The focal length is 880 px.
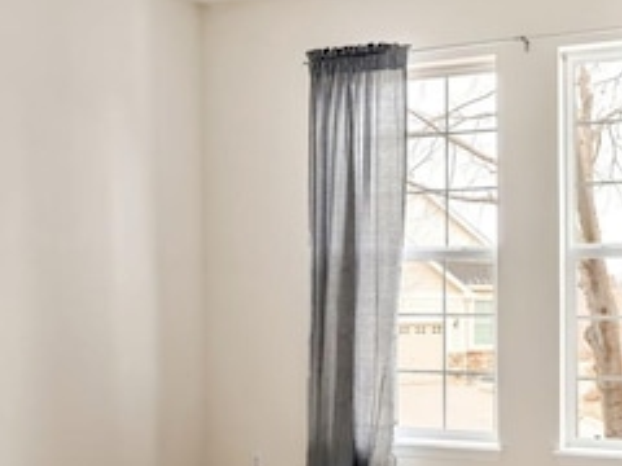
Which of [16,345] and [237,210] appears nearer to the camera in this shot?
[16,345]

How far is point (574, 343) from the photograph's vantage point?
3695mm

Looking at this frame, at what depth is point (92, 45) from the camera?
4.04 metres

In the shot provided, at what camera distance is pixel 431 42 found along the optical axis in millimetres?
4035

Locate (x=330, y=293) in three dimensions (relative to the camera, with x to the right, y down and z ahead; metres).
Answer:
(0.10, 0.28, 4.07)

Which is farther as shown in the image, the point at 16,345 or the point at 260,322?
the point at 260,322

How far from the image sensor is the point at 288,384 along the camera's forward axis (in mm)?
4313

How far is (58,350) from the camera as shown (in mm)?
3807

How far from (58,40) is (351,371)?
1.87 metres

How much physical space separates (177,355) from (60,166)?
1.09 m

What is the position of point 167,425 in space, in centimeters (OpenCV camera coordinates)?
(-68, 94, 433)

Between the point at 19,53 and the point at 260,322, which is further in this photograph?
the point at 260,322

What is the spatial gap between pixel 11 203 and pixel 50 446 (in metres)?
1.00

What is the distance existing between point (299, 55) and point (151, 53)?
0.69m

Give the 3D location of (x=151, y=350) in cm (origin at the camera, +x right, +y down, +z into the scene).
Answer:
(-73, 56, 427)

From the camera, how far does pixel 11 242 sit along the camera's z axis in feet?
11.9

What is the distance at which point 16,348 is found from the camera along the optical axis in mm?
3627

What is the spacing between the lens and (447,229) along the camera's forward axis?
4.07 metres

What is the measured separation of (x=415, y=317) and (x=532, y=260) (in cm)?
68

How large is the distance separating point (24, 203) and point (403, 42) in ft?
5.82

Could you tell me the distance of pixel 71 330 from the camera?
3.87 m
